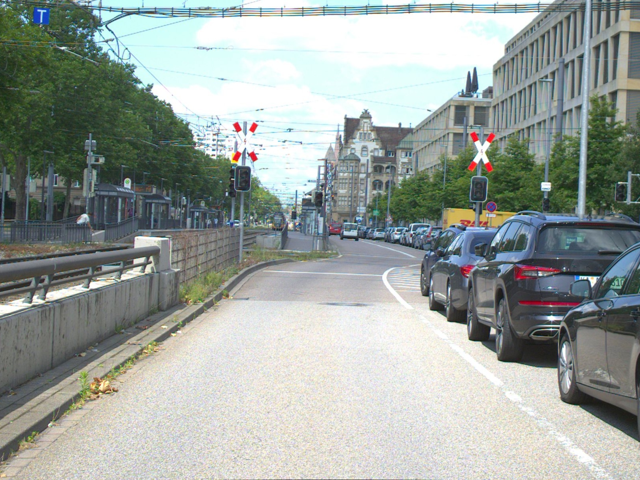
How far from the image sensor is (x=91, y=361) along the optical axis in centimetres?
1297

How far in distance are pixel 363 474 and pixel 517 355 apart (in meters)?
6.58

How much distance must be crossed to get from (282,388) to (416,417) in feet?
5.91

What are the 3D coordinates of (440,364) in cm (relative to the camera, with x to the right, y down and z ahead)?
(127, 131, 1453)

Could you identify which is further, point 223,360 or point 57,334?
point 223,360

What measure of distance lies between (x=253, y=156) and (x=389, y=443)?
34142mm

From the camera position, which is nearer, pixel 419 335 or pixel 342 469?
pixel 342 469

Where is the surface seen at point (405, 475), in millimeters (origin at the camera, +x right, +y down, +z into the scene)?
(504, 1383, 8109)

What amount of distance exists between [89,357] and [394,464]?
18.1 ft

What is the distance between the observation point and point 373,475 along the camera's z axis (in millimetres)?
8114

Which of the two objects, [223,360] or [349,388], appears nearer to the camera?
[349,388]

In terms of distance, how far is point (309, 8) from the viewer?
32.8 meters

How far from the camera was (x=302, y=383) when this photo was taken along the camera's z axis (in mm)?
12413

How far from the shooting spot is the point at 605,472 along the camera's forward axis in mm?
8449

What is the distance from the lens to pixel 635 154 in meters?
56.8

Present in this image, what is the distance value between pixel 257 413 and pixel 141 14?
78.0 ft

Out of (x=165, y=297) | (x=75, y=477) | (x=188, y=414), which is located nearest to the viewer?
(x=75, y=477)

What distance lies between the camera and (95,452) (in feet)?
28.5

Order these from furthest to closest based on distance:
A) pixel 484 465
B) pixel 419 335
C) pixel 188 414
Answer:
pixel 419 335, pixel 188 414, pixel 484 465

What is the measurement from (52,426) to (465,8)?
24.6 meters

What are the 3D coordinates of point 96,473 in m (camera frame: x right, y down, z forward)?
(-1.31, 1.36, 8.02)

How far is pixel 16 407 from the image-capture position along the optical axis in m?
9.78

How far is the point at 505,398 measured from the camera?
11.8 metres
